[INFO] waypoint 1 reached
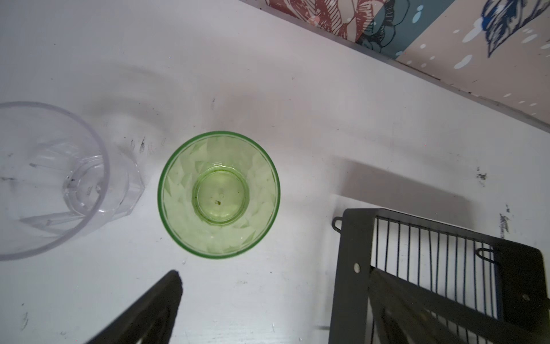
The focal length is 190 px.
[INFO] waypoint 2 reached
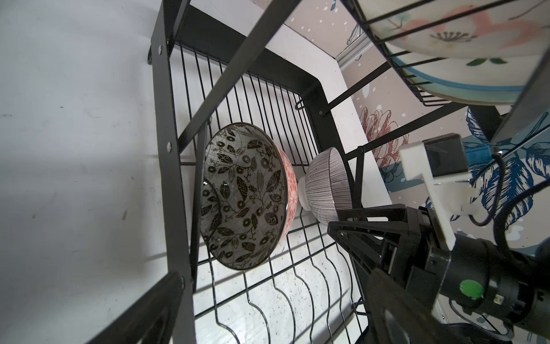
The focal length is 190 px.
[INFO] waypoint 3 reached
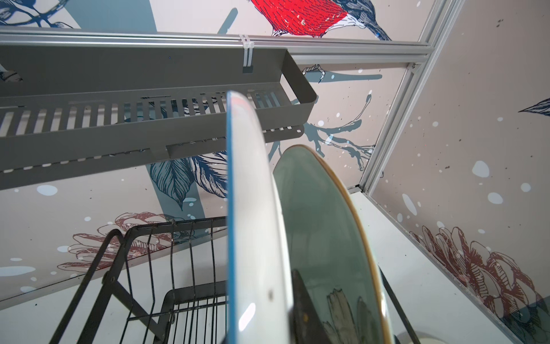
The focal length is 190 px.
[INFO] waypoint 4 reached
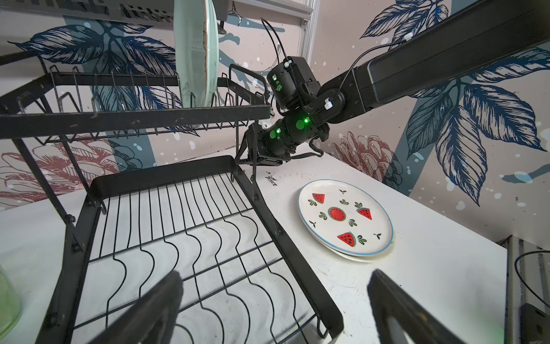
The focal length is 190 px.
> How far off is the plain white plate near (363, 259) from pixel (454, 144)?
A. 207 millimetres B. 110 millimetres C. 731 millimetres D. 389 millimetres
D. 389 millimetres
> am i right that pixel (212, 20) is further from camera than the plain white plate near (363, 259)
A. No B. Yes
A. No
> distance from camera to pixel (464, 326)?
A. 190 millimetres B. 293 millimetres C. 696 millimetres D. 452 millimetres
B. 293 millimetres
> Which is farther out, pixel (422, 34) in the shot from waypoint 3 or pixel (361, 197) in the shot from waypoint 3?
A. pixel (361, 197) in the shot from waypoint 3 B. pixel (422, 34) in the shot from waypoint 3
A. pixel (361, 197) in the shot from waypoint 3
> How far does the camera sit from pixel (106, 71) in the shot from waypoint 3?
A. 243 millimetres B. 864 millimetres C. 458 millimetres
A. 243 millimetres
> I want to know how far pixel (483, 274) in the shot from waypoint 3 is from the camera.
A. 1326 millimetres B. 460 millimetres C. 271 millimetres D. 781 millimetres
B. 460 millimetres
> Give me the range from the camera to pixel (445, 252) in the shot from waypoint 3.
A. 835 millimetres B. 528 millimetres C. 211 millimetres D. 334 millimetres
B. 528 millimetres
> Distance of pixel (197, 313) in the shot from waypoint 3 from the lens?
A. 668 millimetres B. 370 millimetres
B. 370 millimetres
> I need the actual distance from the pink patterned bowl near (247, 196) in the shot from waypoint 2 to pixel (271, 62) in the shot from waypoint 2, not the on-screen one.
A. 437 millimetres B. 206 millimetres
B. 206 millimetres
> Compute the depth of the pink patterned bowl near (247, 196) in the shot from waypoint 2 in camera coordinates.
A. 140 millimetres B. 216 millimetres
B. 216 millimetres
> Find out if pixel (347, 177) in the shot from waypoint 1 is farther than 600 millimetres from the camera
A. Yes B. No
B. No
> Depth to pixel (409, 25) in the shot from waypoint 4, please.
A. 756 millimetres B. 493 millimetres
B. 493 millimetres
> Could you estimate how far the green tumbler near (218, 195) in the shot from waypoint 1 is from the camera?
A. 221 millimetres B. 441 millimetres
A. 221 millimetres
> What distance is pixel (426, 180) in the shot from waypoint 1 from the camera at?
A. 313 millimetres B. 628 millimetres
A. 313 millimetres
